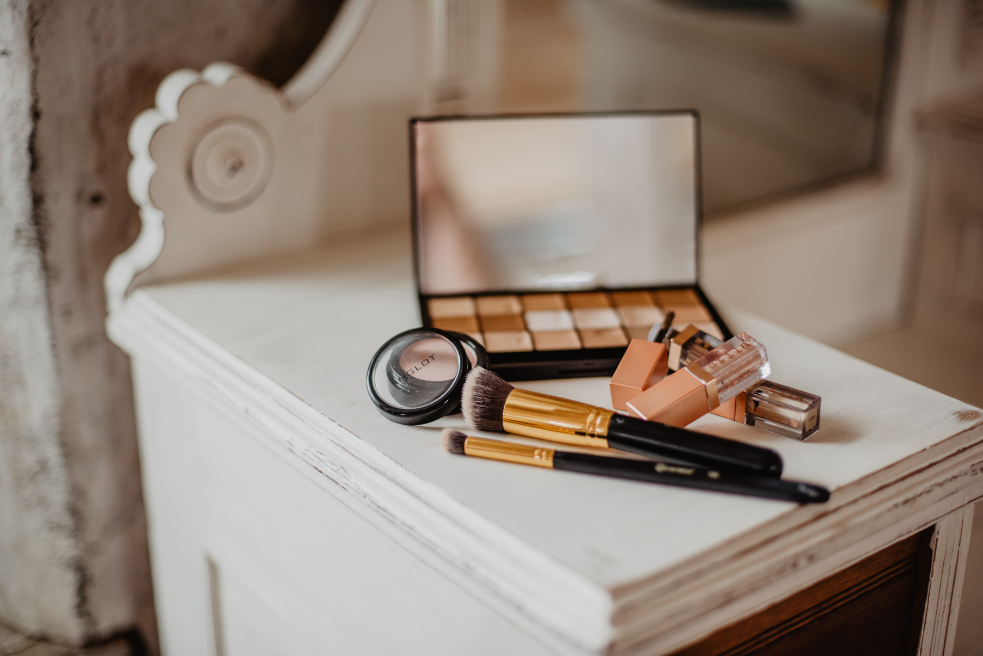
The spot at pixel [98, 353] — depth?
729 mm

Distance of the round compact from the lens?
554 mm

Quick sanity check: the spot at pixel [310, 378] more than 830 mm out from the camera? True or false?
False

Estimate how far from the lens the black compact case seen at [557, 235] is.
699 mm

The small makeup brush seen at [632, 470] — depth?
497 mm

